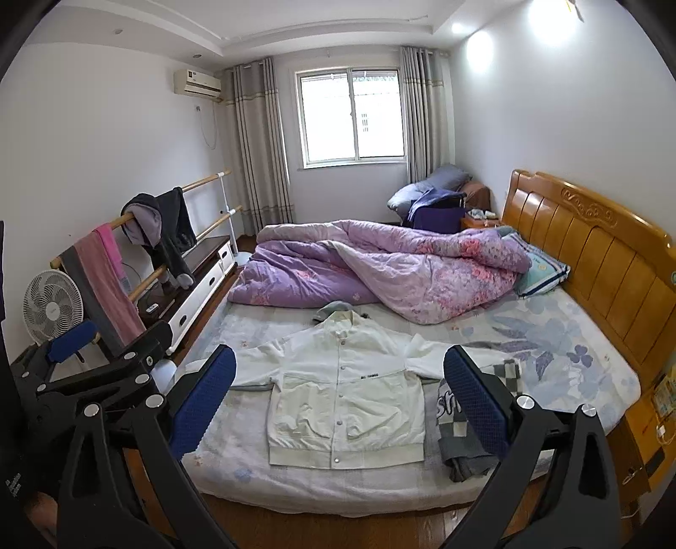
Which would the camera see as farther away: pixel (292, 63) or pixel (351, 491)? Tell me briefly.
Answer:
Pixel (292, 63) is further.
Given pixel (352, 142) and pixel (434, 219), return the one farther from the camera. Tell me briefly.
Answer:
Pixel (352, 142).
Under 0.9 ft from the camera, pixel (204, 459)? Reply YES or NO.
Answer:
NO
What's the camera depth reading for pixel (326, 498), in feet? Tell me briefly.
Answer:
Somewhere near 1.5 ft.
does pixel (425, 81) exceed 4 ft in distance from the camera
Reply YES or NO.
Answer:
YES
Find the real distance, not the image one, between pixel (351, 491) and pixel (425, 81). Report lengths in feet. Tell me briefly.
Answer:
About 11.9 ft.
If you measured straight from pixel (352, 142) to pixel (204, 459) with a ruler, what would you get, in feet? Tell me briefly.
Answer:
I'd say 10.9 ft.
